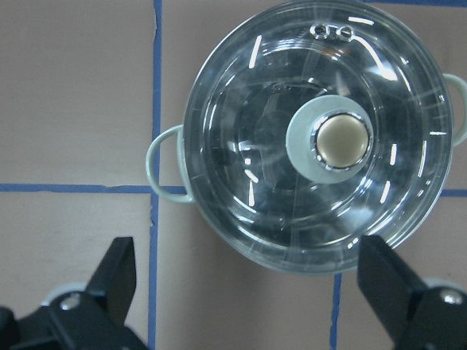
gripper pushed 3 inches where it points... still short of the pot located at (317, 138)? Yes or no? Yes.
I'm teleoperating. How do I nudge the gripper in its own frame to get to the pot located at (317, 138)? 5.7 centimetres right, 2.9 centimetres up, 12.0 centimetres forward.
